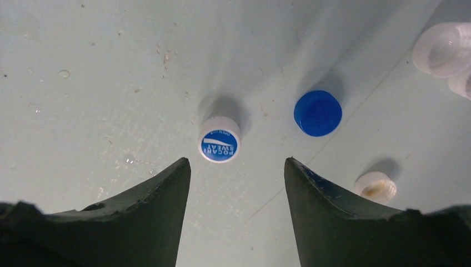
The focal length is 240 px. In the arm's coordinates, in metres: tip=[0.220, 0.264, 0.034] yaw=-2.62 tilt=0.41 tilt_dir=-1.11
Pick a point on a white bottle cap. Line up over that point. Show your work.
White bottle cap: pixel (220, 134)
Where the gripper would land: (235, 149)
Offset right in the image: about -0.011 m
Offset up in the image: about 0.012 m
Image right, in the arm's axes = (cos(yaw), sin(yaw)) = (cos(-2.62), sin(-2.62)) = (-0.867, -0.498)
Image up, in the arm's axes = (-sin(yaw), cos(yaw)) = (0.498, -0.867)
Move = offset right * image right + offset up * image up = -0.011 * (-0.867, -0.498) + 0.012 * (0.498, -0.867) = (0.016, -0.005) m
Goal = tip + move = (0.220, 0.264) + (0.016, -0.005) = (0.236, 0.259) m
Distance to move = sqrt(0.016^2 + (-0.005)^2) = 0.017 m
Lined up before the move (within 0.02 m)? 0.017 < 0.02, so yes
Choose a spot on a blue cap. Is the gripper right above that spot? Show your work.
Blue cap: pixel (317, 108)
Where the gripper would land: (235, 149)
Offset right in the image: about 0.055 m
Offset up in the image: about 0.025 m
Image right, in the arm's axes = (cos(yaw), sin(yaw)) = (cos(-2.62), sin(-2.62)) = (-0.867, -0.498)
Image up, in the arm's axes = (-sin(yaw), cos(yaw)) = (0.498, -0.867)
Move = offset right * image right + offset up * image up = 0.055 * (-0.867, -0.498) + 0.025 * (0.498, -0.867) = (-0.035, -0.049) m
Goal = tip + move = (0.220, 0.264) + (-0.035, -0.049) = (0.185, 0.215) m
Distance to move = sqrt((-0.035)^2 + (-0.049)^2) = 0.060 m
Lined up (within 0.02 m)? 0.060 >= 0.02, so no
